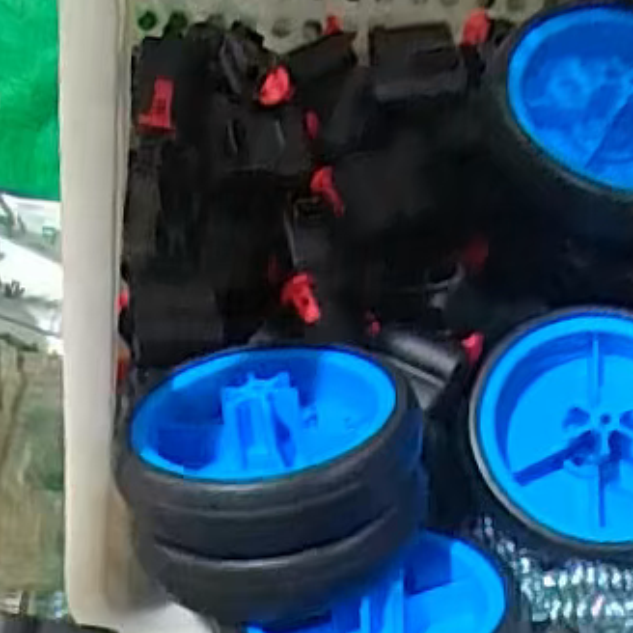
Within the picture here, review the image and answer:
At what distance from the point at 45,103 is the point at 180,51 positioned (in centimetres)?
13.8

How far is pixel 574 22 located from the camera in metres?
0.582

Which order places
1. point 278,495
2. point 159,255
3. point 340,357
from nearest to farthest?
point 278,495
point 340,357
point 159,255

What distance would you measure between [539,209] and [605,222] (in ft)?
0.107

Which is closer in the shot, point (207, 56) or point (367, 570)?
point (367, 570)

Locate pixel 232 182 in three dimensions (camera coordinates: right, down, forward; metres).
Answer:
(-0.046, -0.073, 0.621)

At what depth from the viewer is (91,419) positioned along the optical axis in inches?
17.75

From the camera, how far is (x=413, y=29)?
0.671m

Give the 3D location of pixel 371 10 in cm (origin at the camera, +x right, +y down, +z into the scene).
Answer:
(3.3, -18.4, 69.7)

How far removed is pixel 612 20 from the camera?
588 millimetres

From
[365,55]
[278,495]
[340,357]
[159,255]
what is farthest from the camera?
[365,55]

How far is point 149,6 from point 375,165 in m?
0.172

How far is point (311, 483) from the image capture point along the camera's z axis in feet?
1.426

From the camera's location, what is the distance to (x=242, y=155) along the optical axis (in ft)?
1.987

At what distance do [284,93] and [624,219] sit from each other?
0.614 feet

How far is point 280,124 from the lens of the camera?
0.646 metres

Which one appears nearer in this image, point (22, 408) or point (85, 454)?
point (85, 454)

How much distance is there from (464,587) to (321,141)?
26.9 cm

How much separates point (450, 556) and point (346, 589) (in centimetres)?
7.0

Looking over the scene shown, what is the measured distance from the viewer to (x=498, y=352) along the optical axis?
1.880 feet

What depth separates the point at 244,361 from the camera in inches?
20.92

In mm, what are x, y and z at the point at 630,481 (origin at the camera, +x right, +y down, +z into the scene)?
(157, 83, 572)

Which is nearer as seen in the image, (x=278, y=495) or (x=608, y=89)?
(x=278, y=495)
